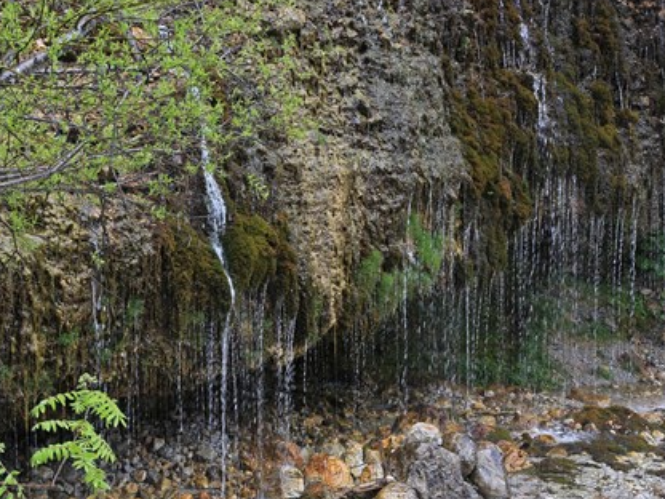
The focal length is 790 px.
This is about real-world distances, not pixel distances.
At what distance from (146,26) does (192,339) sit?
3.84m

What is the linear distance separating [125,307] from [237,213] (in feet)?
4.18

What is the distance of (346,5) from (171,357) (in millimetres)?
4143

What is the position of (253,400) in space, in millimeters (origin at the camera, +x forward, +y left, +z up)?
(8091, 812, -1552)

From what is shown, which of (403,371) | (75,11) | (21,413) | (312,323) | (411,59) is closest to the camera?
(75,11)

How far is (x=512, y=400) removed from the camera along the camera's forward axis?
10.5m

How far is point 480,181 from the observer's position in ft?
28.8

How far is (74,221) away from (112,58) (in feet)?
9.85

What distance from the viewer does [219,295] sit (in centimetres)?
665

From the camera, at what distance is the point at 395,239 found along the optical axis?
8048 mm

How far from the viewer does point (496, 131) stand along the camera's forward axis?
924cm

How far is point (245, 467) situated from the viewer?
24.3 ft

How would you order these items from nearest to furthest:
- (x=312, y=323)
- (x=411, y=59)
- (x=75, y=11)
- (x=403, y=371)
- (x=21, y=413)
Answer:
(x=75, y=11)
(x=21, y=413)
(x=312, y=323)
(x=411, y=59)
(x=403, y=371)

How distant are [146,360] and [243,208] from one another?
154 centimetres

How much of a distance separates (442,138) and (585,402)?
4338 mm

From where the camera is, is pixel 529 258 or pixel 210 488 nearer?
pixel 210 488

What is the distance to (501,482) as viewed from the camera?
6.61 metres

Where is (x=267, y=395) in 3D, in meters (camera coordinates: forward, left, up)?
(8.58, 0.70, -1.59)

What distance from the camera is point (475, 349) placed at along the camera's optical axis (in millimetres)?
11167

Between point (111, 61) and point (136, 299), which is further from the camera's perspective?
point (136, 299)

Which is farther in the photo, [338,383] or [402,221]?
[338,383]

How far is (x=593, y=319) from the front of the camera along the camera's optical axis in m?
12.6

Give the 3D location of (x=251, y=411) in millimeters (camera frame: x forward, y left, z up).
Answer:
(8050, 824, -1658)
